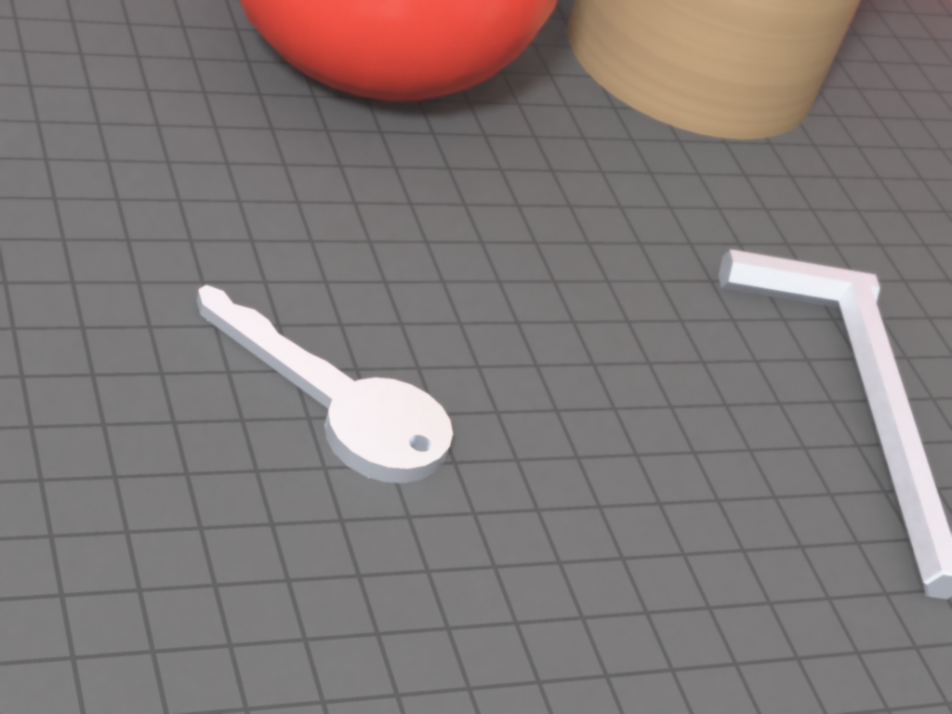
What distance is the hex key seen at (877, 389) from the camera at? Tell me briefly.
Approximately 352 mm.
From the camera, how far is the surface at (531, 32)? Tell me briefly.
Estimated at 372 mm.
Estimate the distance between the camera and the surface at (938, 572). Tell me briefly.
Close to 318 mm.
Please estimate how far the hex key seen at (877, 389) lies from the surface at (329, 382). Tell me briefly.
About 106 mm, straight-line.
